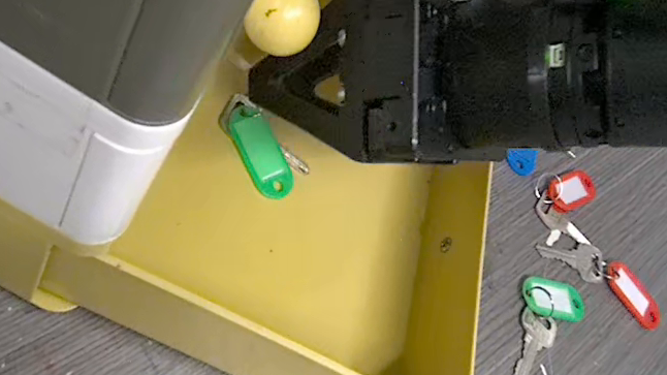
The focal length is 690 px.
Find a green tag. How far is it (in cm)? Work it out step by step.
Pixel: (274, 162)
Edges: (232, 100), (284, 196)
Size in the image = √((284 − 232)² + (196 − 100)²) = 109 px
Real size ≈ 5.3 cm
Distance from the camera = focal length × real size / size in the image = 690 × 5.3 / 109 = 33.6 cm
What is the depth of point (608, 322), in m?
0.44
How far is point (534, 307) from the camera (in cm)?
40.8
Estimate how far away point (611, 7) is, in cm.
22.0
